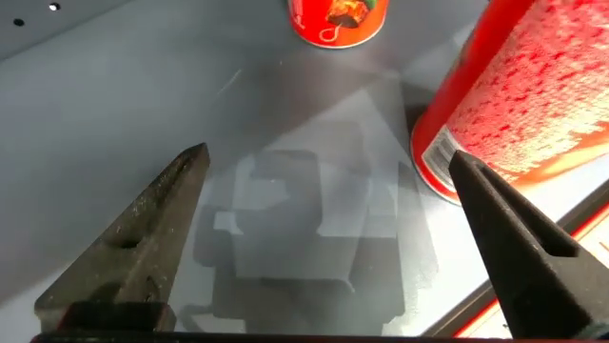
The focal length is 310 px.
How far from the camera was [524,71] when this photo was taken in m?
0.09

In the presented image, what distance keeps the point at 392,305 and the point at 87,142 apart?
0.612 feet

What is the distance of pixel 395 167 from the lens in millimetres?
169

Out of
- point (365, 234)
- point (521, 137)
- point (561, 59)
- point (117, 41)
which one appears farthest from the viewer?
point (117, 41)

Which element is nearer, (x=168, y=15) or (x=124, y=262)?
(x=124, y=262)

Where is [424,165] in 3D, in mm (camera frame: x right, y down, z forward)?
(62, -6, 160)

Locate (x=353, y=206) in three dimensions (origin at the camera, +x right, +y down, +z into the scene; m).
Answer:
(0.025, 0.015, 0.162)

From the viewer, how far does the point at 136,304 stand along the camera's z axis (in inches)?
2.64

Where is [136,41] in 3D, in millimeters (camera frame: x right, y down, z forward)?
(-111, -90, 204)

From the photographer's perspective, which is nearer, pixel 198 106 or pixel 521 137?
pixel 521 137

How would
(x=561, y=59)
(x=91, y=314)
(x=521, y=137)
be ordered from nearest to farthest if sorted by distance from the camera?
(x=91, y=314), (x=561, y=59), (x=521, y=137)

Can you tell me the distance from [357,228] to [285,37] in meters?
0.13

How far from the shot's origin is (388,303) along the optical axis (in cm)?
14.4

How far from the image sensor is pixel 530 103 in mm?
99

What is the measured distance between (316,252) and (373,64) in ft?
0.40

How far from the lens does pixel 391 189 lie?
16.4 centimetres

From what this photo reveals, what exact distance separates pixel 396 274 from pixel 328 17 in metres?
0.15

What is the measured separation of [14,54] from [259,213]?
0.657 ft

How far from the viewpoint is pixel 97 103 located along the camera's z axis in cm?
18.7

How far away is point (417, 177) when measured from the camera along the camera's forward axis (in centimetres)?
16.7

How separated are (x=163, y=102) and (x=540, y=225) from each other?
0.19m

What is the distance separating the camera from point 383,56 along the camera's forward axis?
0.20 meters

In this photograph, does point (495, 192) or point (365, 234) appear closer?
point (495, 192)
